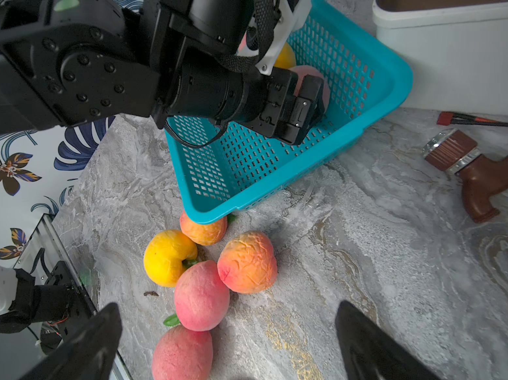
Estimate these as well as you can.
<question>A card covers exactly one half of the image, right or left. Which half must it be if the brown tap fitting is hidden?</question>
<answer>right</answer>
<question>From the camera's view, which side of the orange-pink peach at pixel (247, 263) faces away from the brown tap fitting, right or left, so a sideways reach there won't hit the brown tap fitting?</question>
<answer>left</answer>
